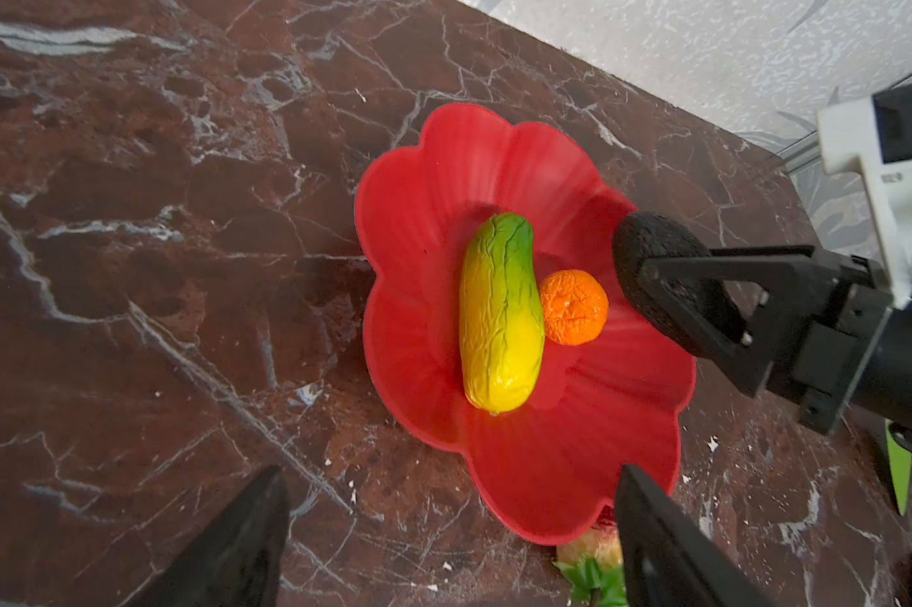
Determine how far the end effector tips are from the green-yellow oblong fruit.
15.9 centimeters
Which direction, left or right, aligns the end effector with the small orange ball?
right
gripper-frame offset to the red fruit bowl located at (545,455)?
right by 5.8 centimeters, down by 13.3 centimeters, forward by 11.5 centimeters
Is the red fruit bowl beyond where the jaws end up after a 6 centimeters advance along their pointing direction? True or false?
true
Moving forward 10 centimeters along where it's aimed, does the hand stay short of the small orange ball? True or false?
true
